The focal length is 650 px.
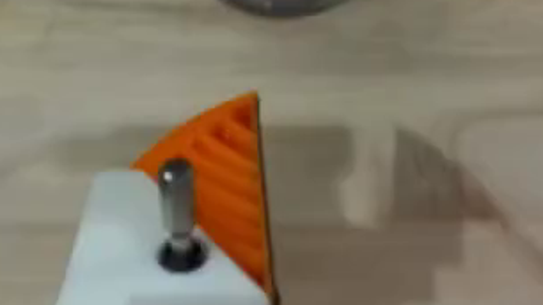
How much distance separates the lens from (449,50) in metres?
0.407

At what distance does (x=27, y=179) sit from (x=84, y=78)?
0.067 meters

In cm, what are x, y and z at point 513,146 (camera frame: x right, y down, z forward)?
(15.1, -0.4, 40.6)

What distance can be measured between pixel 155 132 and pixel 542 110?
0.795ft

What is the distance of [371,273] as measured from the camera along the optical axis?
0.392 meters

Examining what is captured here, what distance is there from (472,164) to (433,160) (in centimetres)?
2.5

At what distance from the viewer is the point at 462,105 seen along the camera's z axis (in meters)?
0.405

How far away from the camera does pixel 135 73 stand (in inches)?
15.21

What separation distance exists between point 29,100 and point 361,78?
200mm

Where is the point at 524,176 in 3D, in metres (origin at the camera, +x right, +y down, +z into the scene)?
(0.157, 0.014, 0.406)

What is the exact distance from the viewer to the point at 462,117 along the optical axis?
405 millimetres

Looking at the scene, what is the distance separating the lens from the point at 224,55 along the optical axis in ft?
1.287

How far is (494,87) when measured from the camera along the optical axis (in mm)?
408

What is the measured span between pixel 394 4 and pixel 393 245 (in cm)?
15.0

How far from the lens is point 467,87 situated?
406 millimetres

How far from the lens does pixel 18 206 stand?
1.230 ft

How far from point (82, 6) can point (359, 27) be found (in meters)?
0.171

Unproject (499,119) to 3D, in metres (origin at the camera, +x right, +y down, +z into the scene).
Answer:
(0.143, -0.021, 0.407)
